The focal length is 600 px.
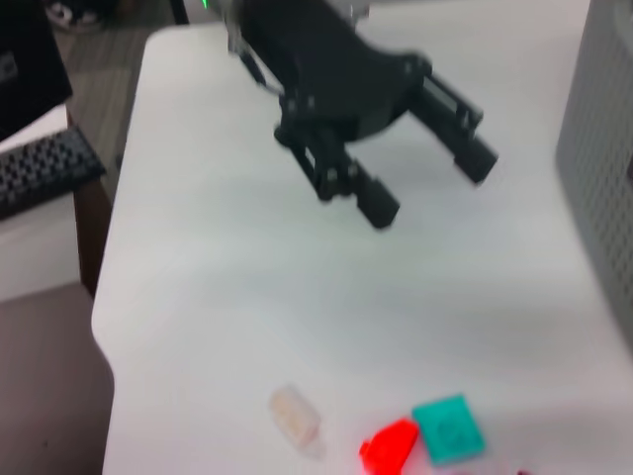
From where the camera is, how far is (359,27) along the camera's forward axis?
611mm

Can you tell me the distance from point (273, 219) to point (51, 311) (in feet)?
1.14

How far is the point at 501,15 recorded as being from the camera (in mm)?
601

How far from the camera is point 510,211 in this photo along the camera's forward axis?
43.3 cm

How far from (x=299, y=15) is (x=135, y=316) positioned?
0.738ft

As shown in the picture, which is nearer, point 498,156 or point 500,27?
point 498,156

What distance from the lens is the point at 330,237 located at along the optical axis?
43.2 cm

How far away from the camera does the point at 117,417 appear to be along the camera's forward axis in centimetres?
35.9

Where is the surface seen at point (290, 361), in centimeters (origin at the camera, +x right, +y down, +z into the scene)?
(-2.0, 7.5, 37.1)

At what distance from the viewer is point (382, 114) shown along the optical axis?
0.28m

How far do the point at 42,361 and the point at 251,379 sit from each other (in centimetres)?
35.5

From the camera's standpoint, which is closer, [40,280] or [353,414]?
[353,414]

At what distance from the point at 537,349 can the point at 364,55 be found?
20.2 cm

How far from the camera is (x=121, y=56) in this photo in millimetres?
1823

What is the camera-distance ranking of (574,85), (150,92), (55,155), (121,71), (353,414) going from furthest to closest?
(121,71) → (55,155) → (150,92) → (574,85) → (353,414)

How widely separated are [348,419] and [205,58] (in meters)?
0.40

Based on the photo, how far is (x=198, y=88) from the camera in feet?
1.85

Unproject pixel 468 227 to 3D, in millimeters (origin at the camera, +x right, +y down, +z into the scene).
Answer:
(104, -10, 427)

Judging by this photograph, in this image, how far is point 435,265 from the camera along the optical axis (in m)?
0.41

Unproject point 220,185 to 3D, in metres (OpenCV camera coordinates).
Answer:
(-0.082, -0.044, 0.478)

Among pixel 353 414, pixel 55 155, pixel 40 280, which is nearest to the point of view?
pixel 353 414

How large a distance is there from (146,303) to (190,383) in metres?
0.07

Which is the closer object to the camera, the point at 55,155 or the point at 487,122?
the point at 487,122
